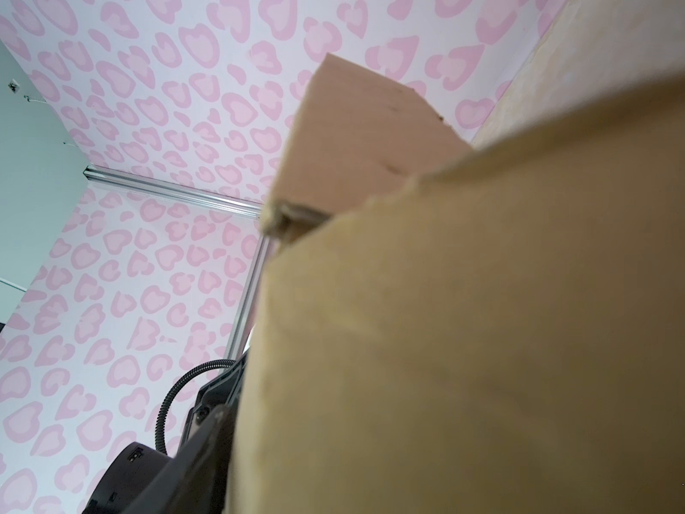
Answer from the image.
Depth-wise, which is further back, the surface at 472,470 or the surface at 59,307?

The surface at 59,307

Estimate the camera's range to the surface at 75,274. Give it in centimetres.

69.3 cm

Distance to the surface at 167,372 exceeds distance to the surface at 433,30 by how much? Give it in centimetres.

22.6 cm

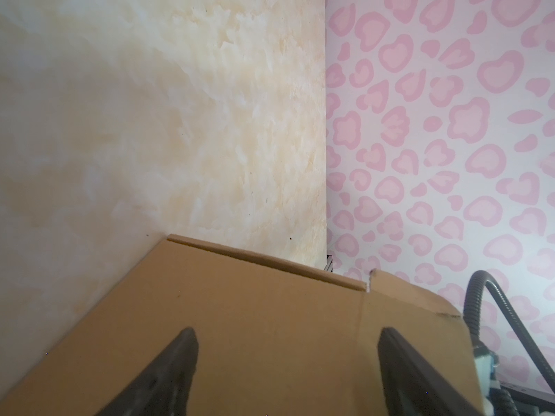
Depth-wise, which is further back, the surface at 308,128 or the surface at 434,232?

The surface at 434,232

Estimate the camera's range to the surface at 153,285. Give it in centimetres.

15.1 cm

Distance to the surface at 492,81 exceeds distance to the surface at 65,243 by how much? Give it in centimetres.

33.0 cm

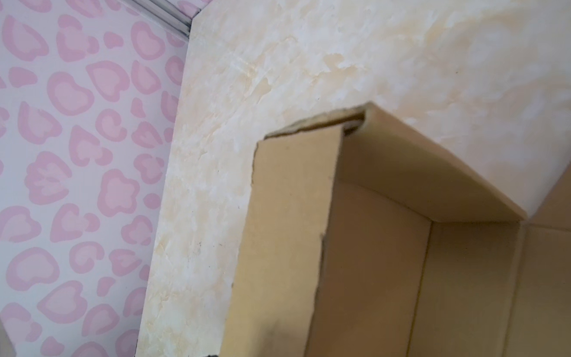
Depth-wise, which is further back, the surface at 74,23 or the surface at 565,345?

The surface at 74,23

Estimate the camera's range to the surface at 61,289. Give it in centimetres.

49.6 cm

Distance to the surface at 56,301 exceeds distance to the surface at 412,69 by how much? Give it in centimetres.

23.6 cm

